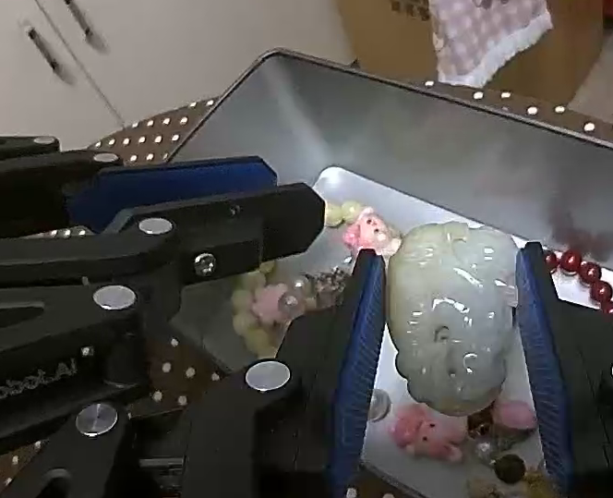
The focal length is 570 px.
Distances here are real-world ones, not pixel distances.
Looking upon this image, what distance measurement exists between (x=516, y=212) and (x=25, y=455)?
22.8 cm

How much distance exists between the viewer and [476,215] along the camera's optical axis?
0.196 m

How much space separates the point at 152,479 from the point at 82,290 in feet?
0.106

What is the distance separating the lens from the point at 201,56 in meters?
0.960

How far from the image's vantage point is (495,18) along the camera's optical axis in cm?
66.4

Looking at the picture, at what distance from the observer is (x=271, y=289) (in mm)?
210

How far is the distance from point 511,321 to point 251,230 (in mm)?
61

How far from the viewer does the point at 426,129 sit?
0.166 metres

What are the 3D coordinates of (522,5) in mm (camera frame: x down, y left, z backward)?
(-318, -278, -661)

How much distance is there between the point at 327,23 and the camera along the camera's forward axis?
1.125 m

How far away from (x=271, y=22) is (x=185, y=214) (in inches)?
39.34

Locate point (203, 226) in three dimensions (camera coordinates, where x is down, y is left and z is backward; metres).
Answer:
(-0.004, 0.023, -0.126)

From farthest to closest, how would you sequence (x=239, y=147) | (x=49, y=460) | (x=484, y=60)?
(x=484, y=60), (x=239, y=147), (x=49, y=460)

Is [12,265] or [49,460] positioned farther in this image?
[12,265]

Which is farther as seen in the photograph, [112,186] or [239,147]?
[239,147]

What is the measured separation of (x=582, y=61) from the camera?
103.7 cm

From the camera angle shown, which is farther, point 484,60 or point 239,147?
point 484,60

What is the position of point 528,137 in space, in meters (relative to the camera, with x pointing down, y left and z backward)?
(-0.028, -0.057, -0.138)

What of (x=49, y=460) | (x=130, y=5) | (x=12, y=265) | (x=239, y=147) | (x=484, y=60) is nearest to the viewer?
(x=49, y=460)

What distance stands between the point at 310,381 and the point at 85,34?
84.3 centimetres

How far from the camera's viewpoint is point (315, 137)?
0.218 metres

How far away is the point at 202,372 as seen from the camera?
0.215 meters

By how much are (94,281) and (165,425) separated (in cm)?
3.1
